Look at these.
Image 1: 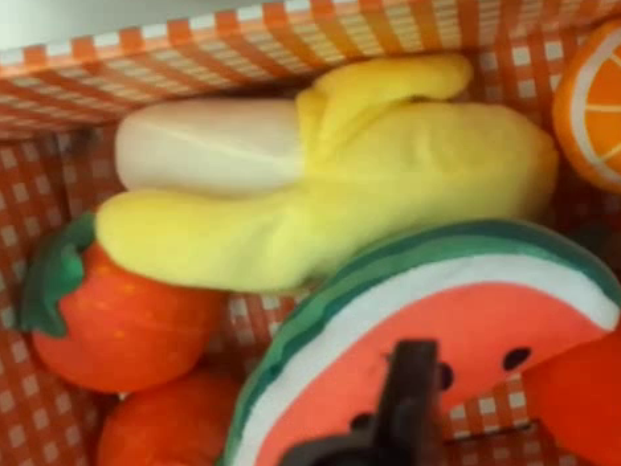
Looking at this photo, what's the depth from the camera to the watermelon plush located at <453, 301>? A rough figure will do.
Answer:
9 inches
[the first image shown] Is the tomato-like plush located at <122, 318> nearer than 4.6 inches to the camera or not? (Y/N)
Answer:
N
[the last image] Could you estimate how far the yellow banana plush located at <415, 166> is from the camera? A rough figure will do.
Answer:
11 inches
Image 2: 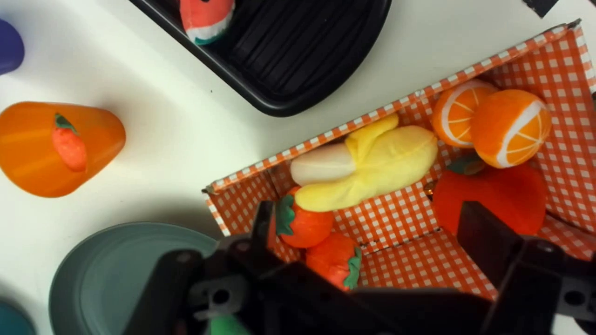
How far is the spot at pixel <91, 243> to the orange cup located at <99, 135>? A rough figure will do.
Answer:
5 inches
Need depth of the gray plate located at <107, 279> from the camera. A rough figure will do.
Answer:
15 inches
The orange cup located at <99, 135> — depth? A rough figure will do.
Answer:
12 inches
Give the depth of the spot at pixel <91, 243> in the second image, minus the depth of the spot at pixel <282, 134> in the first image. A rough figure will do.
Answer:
3 inches
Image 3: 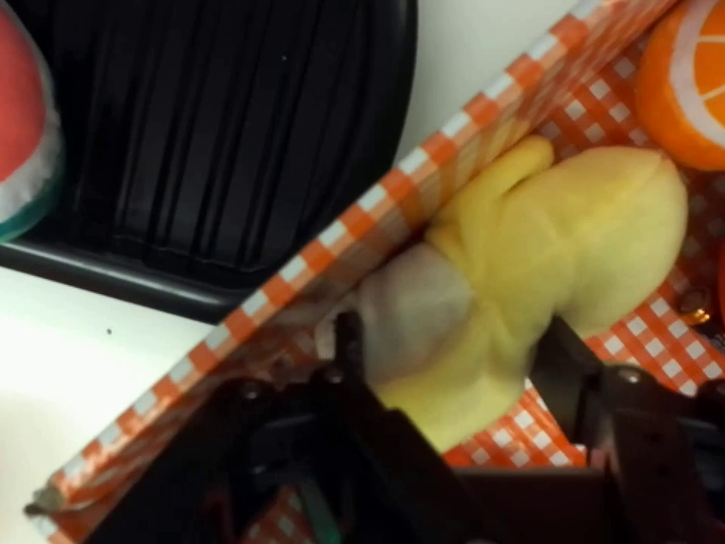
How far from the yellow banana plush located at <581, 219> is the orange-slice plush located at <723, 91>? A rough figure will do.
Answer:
2 inches
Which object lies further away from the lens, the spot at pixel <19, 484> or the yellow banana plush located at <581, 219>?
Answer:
the spot at pixel <19, 484>
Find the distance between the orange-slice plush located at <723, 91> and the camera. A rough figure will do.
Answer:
6 inches
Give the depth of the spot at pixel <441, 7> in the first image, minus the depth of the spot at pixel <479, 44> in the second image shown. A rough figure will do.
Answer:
-3 inches
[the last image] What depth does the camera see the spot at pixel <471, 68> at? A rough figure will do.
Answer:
8 inches
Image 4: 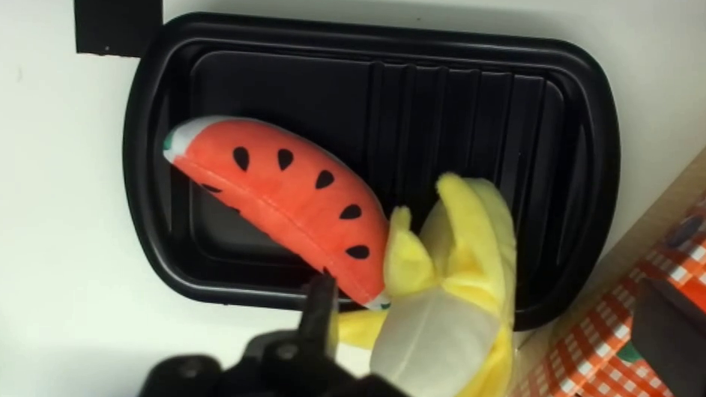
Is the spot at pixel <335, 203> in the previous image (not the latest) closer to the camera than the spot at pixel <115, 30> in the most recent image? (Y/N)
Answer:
Y
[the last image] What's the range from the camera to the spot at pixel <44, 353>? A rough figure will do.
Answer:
14 inches
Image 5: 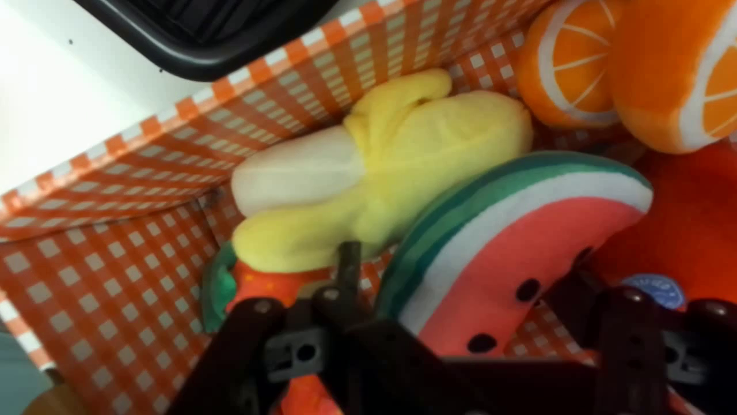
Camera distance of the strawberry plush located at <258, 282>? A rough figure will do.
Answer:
6 inches
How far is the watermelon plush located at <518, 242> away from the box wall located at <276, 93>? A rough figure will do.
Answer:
3 inches
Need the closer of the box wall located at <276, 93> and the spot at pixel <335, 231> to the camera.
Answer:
the box wall located at <276, 93>
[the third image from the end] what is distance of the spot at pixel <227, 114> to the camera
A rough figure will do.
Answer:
8 inches
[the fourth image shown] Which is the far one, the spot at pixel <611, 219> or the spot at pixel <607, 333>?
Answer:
the spot at pixel <611, 219>
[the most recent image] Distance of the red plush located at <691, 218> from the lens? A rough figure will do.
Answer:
6 inches
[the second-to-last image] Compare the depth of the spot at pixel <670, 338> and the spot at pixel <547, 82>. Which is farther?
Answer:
the spot at pixel <547, 82>
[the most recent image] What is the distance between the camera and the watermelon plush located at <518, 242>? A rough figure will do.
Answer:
5 inches
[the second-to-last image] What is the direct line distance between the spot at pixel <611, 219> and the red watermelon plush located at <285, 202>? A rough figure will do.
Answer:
7 inches
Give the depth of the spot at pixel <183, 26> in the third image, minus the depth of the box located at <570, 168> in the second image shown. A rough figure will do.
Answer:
-2 inches
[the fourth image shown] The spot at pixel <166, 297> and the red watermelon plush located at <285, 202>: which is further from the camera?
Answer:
the spot at pixel <166, 297>
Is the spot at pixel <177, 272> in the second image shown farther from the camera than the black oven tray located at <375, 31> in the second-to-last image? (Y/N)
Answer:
N
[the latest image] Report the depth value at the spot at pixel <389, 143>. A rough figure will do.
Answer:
6 inches
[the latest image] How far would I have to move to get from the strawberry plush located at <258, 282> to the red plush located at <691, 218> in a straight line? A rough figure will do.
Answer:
6 inches
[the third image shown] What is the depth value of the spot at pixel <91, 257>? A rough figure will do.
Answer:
7 inches
